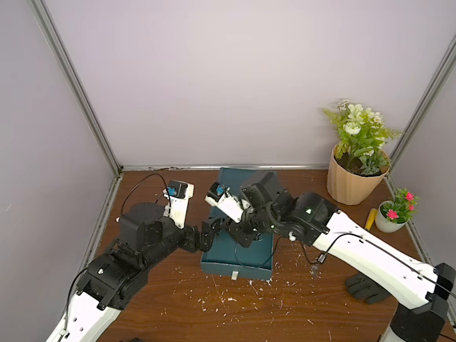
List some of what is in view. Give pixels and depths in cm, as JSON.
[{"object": "small white pot pink flowers", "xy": [390, 217], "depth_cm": 93.2}, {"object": "green plant white flowers", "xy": [363, 132], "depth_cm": 91.4}, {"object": "beige ribbed flower pot", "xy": [346, 187], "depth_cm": 101.6}, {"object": "black green work glove", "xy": [359, 283], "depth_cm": 89.4}]
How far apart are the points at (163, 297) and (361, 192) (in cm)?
76.3
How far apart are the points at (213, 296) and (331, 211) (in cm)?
54.9
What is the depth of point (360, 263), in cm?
46.3
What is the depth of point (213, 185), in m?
0.596
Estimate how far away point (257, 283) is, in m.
0.908
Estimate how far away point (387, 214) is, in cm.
93.9
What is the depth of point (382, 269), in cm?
44.3
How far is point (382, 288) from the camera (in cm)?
46.7
